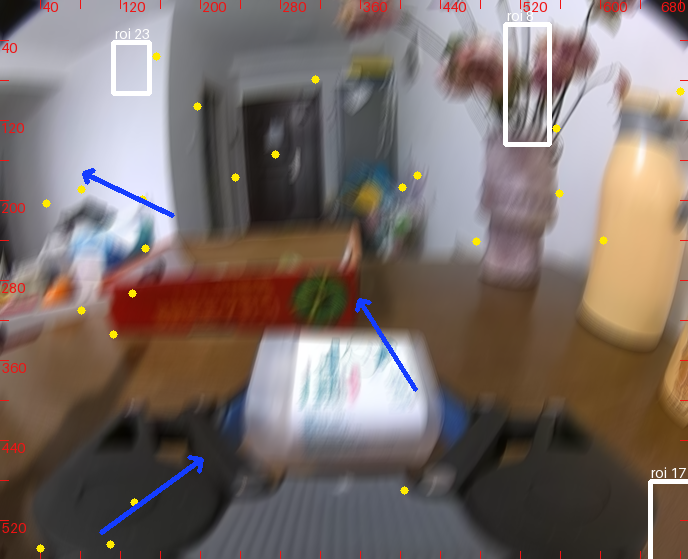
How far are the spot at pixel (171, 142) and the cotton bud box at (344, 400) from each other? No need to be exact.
300 cm

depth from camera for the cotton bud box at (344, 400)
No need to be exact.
12 cm

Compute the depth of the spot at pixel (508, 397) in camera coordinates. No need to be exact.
23 cm

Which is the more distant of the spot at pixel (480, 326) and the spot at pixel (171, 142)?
The spot at pixel (171, 142)

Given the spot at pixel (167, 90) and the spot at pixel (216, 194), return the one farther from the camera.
The spot at pixel (216, 194)

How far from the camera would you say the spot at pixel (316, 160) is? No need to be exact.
424 cm

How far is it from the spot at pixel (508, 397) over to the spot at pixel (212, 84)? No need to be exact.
420 cm

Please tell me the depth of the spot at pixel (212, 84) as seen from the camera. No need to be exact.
287 cm

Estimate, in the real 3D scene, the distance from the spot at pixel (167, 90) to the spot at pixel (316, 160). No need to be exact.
257 cm

